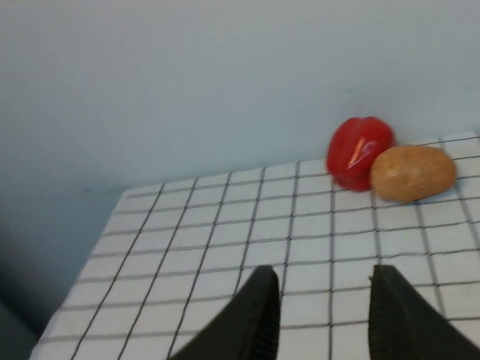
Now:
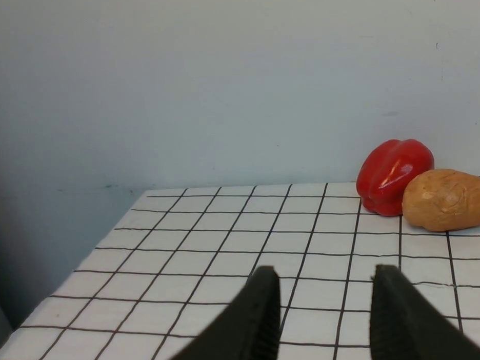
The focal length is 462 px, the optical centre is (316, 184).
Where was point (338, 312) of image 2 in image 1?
[328, 292]
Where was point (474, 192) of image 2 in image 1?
[435, 165]
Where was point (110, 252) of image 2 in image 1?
[105, 259]
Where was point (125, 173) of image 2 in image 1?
[101, 175]
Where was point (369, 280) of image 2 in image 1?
[351, 258]
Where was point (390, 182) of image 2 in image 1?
[356, 161]
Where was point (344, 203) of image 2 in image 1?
[317, 182]
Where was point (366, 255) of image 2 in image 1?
[346, 233]
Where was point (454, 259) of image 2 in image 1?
[425, 228]
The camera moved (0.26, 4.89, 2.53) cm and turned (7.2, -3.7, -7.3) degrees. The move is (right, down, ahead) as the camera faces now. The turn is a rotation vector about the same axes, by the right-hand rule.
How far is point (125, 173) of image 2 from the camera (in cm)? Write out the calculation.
In image 1: (101, 175)
Lens distortion: small
Corrected for the turn = (101, 175) rotated by (-7.2, 3.7, 7.3) degrees = (135, 208)
Shift in y = 208 - 173 = 35 px
Pixels from centre = 208 - 184 = 24 px
Depth = (focal length * move down - pixels from centre * move ahead) / shift = (462 * 4.89 - 24 * 2.53) / 35 = (2259.18 - 60.72) / 35 = 2198.46 / 35 = 62.8 cm
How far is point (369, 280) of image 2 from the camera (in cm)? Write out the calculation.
In image 1: (351, 258)
Lens distortion: small
Corrected for the turn = (351, 258) rotated by (-7.2, 3.7, 7.3) degrees = (369, 326)
Shift in y = 326 - 280 = 46 px
Pixels from centre = 326 - 184 = 142 px
Depth = (focal length * move down - pixels from centre * move ahead) / shift = (462 * 4.89 - 142 * 2.53) / 46 = (2259.18 - 359.26) / 46 = 1899.92 / 46 = 41.3 cm
